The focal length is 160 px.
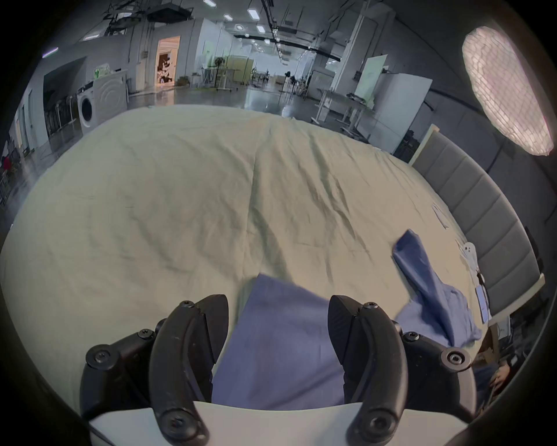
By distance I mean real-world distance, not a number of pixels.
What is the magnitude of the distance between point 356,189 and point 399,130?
279.8 centimetres

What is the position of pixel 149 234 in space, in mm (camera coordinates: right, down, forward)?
(-177, 15, 181)

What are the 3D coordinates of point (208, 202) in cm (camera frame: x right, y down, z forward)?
(-11.1, -3.3, 24.4)

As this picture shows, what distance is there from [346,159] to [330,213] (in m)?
0.338

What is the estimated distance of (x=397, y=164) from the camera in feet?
2.516

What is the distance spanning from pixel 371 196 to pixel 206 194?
1.313 ft

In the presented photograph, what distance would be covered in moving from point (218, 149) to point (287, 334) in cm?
39.3

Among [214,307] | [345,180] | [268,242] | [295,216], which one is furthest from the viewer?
[345,180]

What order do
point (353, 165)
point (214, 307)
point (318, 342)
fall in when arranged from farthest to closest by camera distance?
point (353, 165), point (318, 342), point (214, 307)

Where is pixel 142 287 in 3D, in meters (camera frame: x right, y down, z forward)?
(-0.156, 0.073, 0.138)

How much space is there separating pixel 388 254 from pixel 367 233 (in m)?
0.062

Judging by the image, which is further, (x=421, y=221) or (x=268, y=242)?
(x=421, y=221)

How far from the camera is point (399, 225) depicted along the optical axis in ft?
1.165

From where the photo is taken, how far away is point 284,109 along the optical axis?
122.77 inches

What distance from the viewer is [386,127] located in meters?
2.306

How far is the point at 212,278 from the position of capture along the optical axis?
173 mm

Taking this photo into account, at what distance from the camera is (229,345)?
0.420 feet

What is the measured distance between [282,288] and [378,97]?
4.285 meters

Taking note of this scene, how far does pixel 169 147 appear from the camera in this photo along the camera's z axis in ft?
1.068

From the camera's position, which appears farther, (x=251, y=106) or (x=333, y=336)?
(x=251, y=106)

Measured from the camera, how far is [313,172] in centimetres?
39.0

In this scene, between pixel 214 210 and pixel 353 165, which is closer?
pixel 214 210

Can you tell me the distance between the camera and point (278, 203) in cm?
28.1
